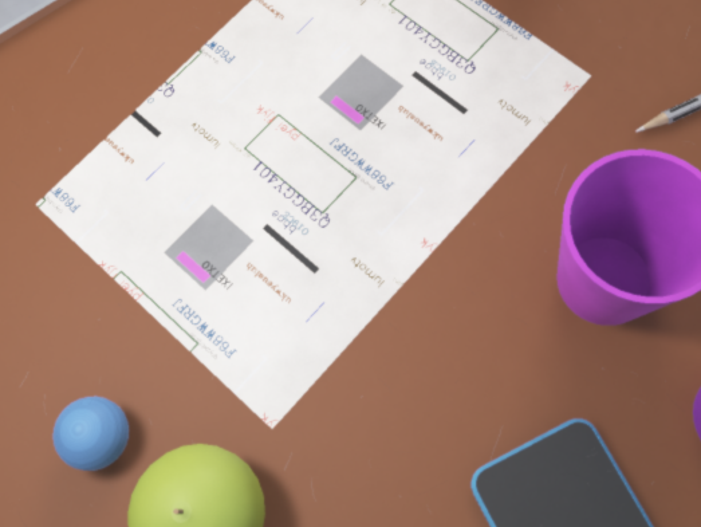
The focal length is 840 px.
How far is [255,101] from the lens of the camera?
1.797 ft

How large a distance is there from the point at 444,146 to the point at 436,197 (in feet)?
0.115

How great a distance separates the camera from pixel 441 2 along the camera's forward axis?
561 mm

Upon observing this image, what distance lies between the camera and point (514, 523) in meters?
0.451

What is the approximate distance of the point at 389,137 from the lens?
53.3 centimetres

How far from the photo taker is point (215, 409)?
48.9cm

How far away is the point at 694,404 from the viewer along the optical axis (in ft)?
1.538

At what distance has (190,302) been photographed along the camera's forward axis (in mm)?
509

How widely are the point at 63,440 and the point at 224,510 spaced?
102 mm

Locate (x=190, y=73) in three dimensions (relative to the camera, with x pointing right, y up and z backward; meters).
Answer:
(-0.106, 0.127, -0.557)

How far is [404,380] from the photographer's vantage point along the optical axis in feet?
1.596

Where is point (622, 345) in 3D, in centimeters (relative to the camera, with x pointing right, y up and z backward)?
(15.6, -4.7, -48.4)

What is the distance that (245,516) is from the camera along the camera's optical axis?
42.1 cm

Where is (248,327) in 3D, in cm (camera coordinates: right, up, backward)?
(-6.0, -3.8, -50.2)
